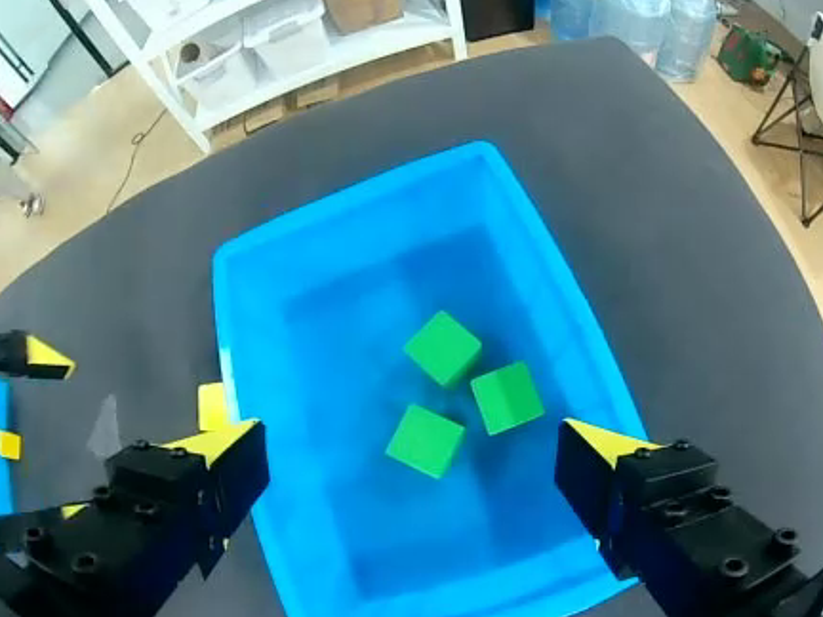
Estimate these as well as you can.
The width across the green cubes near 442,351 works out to 3.1 cm.
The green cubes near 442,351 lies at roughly 20.3 cm from the camera.
